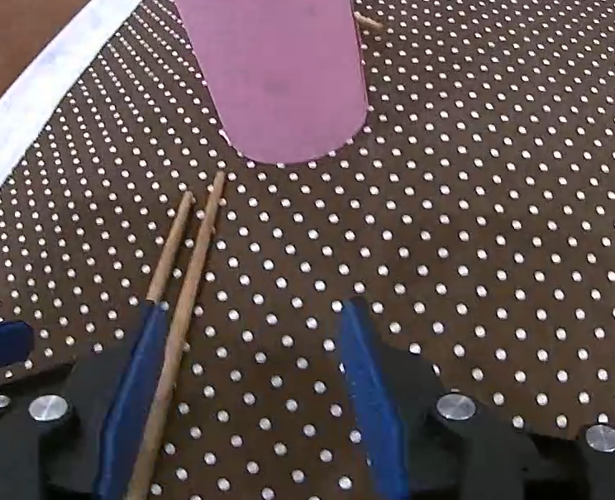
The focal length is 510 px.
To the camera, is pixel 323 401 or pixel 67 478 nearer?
pixel 67 478

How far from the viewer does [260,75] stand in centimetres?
21.1

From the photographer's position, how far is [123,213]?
0.827 feet

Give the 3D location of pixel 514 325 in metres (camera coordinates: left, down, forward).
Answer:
(-0.079, 0.030, 0.183)

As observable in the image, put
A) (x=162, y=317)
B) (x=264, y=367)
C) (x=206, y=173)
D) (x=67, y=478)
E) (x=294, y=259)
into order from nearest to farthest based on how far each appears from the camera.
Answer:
(x=67, y=478) → (x=162, y=317) → (x=264, y=367) → (x=294, y=259) → (x=206, y=173)

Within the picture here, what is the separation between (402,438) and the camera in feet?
0.258

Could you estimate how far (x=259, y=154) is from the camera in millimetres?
253

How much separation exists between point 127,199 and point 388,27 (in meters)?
0.198

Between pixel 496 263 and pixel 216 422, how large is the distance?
125mm

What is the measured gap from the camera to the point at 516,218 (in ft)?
0.688

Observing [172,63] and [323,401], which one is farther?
[172,63]

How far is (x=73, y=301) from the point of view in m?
0.224

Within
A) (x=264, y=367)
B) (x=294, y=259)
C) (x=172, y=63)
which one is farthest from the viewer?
(x=172, y=63)

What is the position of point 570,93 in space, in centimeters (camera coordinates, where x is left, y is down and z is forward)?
(-14.8, -8.1, 24.7)

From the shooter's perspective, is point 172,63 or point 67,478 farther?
point 172,63

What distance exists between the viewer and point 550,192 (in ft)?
0.703

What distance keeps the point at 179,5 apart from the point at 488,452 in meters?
0.205

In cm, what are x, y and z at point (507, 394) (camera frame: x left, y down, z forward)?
(-7.1, 5.3, 16.8)

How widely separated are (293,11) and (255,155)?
0.084 metres

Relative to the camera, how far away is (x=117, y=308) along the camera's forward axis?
21.8 centimetres

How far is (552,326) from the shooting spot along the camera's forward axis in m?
0.179

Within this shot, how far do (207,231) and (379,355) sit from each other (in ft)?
0.484

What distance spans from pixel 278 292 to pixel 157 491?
9.4cm
